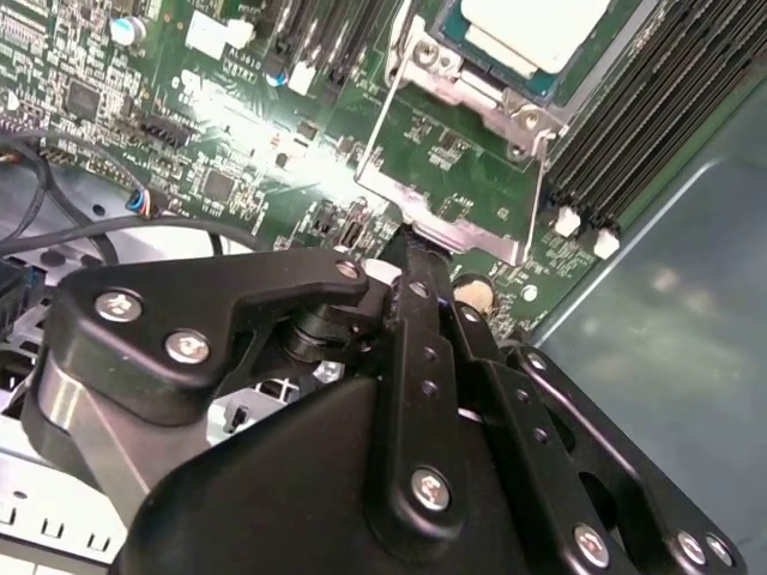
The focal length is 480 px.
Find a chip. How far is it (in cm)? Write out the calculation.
Pixel: (84, 101)
Edges: (68, 97), (98, 104)
Size in pixels = √((98 − 68)² + (104 − 97)²) = 31 px
Real size ≈ 1.2 cm
Depth = focal length × real size ÷ size in pixels = 480 × 1.2 ÷ 31 = 18.6 cm
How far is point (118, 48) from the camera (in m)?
0.173
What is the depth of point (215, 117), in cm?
18.6
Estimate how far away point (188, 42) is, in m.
0.171
